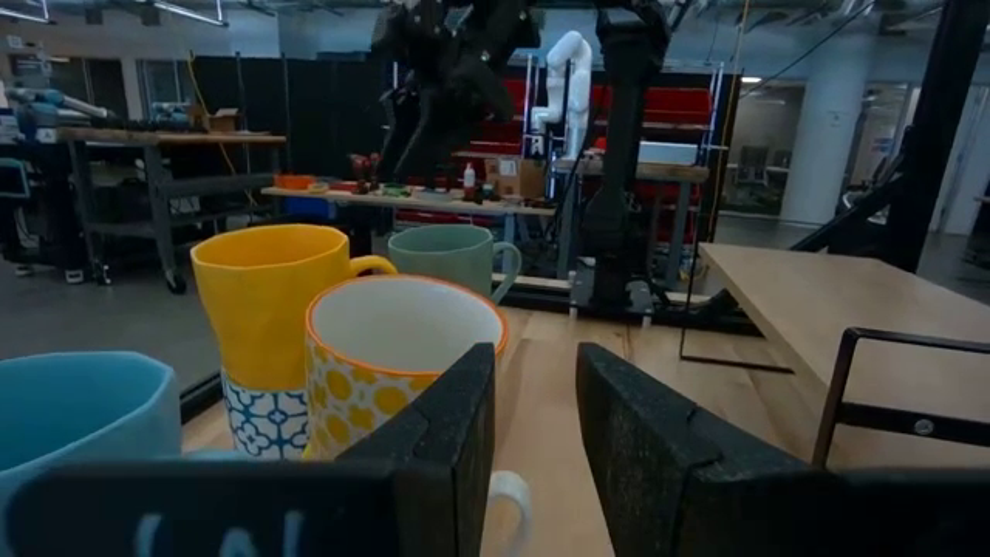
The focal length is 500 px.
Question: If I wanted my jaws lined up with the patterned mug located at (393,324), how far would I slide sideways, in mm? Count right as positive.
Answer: -61

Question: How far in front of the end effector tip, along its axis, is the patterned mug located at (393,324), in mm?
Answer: 121

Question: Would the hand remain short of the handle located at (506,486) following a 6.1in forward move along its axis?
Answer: No

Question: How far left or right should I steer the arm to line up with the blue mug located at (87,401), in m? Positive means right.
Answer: -0.141

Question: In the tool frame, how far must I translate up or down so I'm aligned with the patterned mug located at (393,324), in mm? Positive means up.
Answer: -44

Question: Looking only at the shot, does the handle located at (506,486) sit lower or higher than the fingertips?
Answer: Lower

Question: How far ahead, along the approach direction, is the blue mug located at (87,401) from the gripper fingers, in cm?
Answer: 3.9

